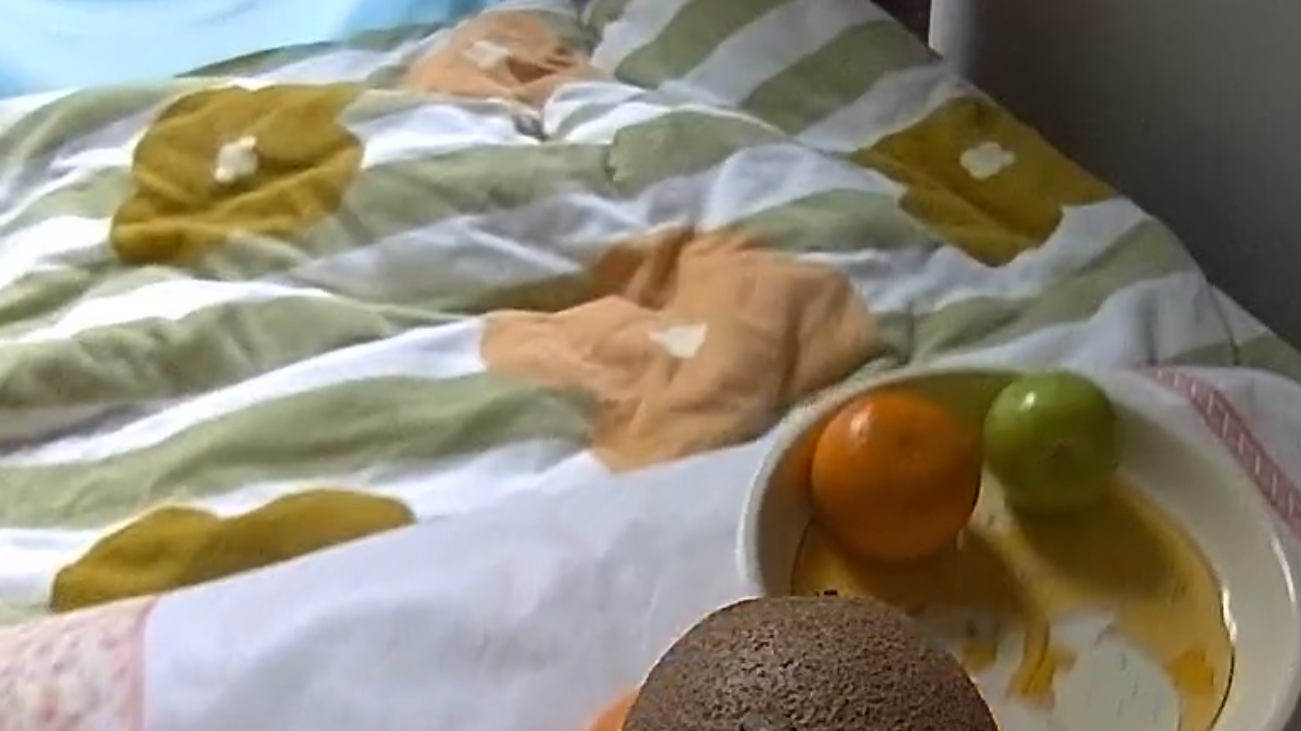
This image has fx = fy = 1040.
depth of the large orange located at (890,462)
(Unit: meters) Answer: around 0.342 meters
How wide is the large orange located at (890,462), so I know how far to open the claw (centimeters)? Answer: around 5.8 centimeters
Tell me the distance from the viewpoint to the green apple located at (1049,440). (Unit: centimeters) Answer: around 36.4 centimeters
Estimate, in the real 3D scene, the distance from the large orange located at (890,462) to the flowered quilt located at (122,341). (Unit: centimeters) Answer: around 64.5 centimeters
